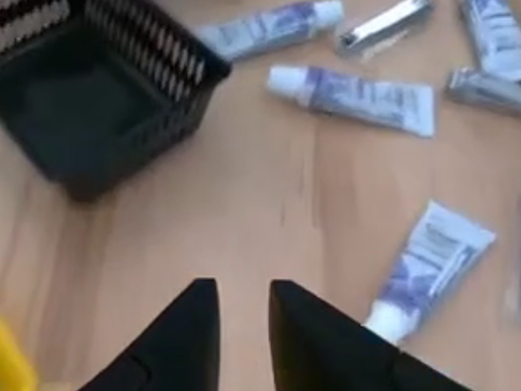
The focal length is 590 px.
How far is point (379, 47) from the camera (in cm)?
38.4
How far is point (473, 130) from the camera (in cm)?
34.6
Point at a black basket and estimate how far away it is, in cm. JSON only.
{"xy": [92, 76], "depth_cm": 36.8}
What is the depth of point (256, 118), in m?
0.352
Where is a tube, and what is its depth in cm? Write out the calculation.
Pixel: (449, 240)
Endpoints: (397, 261), (447, 291)
Apparent size = √((447 - 397)² + (291 - 261)²) = 58 px
Physical size ≈ 2.7 cm
Distance from the camera = focal length · physical size / apparent size = 590 · 2.7 / 58 = 27.5 cm
